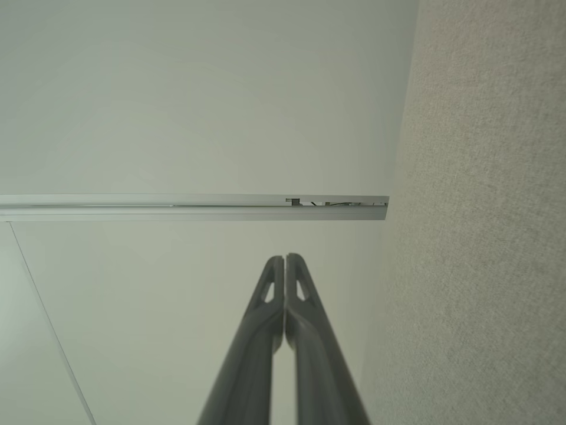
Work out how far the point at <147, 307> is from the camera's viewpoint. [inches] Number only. 32.9
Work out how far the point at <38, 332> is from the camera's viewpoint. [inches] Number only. 33.5
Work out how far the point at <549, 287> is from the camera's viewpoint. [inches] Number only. 5.5
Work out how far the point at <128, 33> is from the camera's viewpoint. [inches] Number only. 24.3
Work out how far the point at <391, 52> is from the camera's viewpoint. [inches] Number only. 24.6
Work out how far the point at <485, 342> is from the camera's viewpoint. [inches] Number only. 7.1
